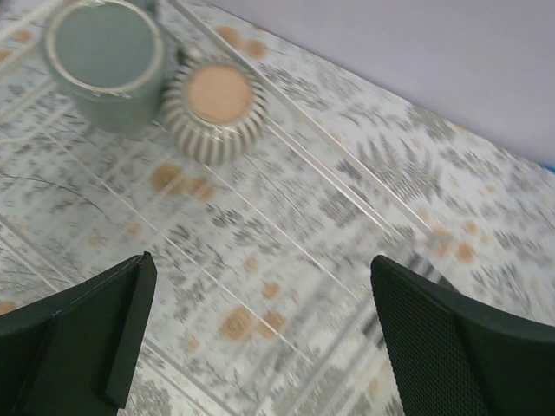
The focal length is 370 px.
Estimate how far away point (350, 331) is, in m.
0.446
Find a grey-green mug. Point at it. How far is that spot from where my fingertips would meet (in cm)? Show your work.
Where the fingertips would meet: at (260, 259), depth ≈ 14.9 cm
Grey-green mug: at (104, 45), depth ≈ 31.2 cm
Ahead = object depth - fingertip depth = 31.2 - 14.9 = 16.3 cm
Right of the fingertips ≈ -13.5 cm
Down from the fingertips ≈ -15.9 cm
Straight-line distance = sqrt(ahead^2 + right^2 + down^2) = sqrt(16.3^2 + (-13.5)^2 + (-15.9)^2) = 26.5 cm
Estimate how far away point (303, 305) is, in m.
0.439
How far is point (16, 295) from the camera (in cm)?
37.4
